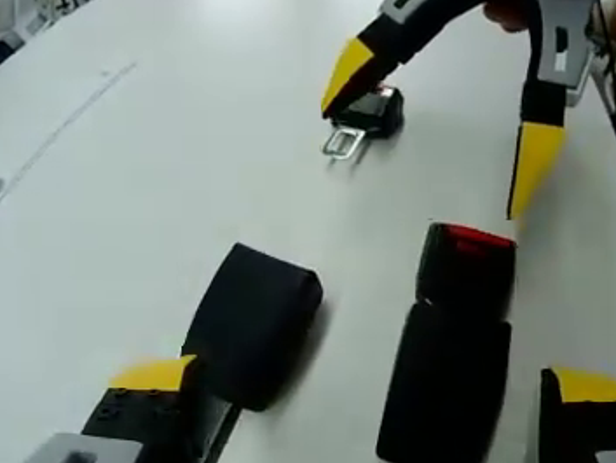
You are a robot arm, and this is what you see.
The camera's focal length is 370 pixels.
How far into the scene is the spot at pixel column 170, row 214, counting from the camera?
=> 25.5 cm
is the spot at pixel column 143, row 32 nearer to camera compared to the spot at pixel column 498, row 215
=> No
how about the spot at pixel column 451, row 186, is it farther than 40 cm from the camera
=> No
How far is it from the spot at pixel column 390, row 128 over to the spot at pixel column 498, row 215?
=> 10.8 cm
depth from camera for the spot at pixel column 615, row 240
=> 19.6 cm
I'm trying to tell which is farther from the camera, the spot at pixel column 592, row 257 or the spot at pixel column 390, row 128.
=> The spot at pixel column 390, row 128
